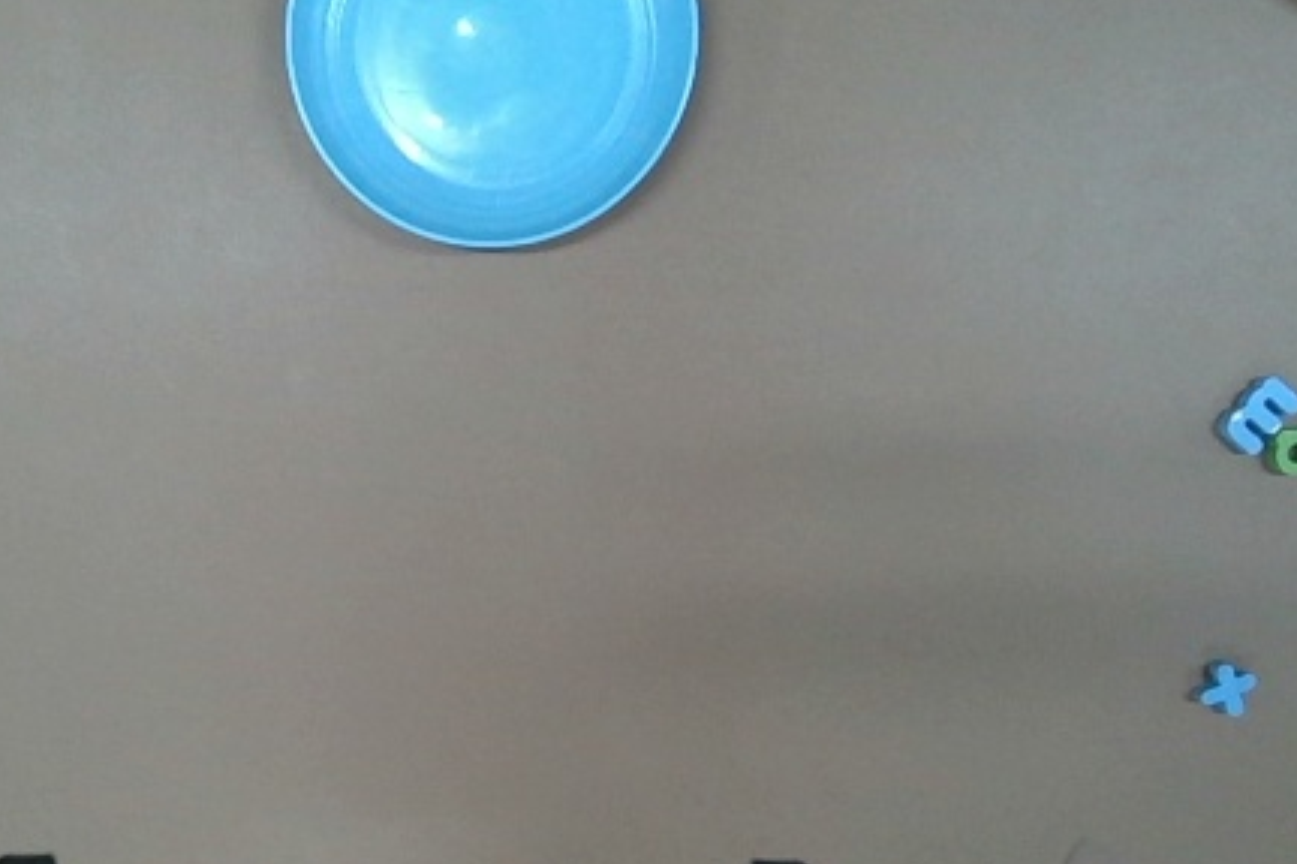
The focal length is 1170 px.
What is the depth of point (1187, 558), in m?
0.612
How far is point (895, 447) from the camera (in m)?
0.607
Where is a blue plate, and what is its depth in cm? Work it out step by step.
Pixel: (498, 7)
Edges: (287, 33), (696, 33)
Apparent size = 696 - 287 = 409 px
Physical size ≈ 19.9 cm
Distance from the camera = focal length · physical size / apparent size = 1170 · 19.9 / 409 = 56.9 cm
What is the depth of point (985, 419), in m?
0.604
